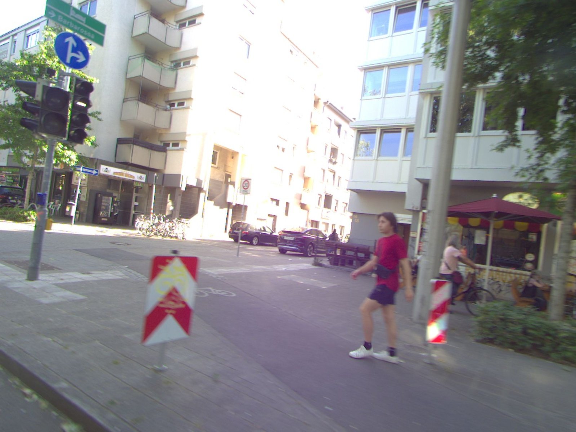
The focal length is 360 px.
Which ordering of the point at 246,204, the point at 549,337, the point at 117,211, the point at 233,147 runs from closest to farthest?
1. the point at 549,337
2. the point at 117,211
3. the point at 233,147
4. the point at 246,204

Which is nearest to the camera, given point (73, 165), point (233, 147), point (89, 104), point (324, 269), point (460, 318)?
point (89, 104)

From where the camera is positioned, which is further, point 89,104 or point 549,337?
point 89,104

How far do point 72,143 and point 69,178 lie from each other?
2138cm

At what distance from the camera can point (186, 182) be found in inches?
927

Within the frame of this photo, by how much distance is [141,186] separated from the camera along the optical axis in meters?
23.6

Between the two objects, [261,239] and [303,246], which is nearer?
[303,246]

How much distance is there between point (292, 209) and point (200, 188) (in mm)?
12192

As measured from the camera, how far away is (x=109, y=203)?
75.0 ft

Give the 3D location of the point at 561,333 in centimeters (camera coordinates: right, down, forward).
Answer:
(433, 180, 558)

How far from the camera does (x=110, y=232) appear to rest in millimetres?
18072

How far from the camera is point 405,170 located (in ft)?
49.2

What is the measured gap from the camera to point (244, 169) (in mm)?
29233

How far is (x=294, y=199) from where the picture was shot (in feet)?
115

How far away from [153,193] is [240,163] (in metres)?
6.83

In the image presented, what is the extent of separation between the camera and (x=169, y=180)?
933 inches

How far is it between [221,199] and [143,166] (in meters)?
5.91

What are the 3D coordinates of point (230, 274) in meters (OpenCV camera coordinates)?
(-1.56, 1.51, 9.53)

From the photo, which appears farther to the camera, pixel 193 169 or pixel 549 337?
pixel 193 169

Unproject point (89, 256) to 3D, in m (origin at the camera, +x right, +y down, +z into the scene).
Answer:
(-5.33, 1.06, 9.55)

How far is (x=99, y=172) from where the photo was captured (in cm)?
2084

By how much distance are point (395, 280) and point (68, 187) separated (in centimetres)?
2618

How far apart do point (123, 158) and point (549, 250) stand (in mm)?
22567
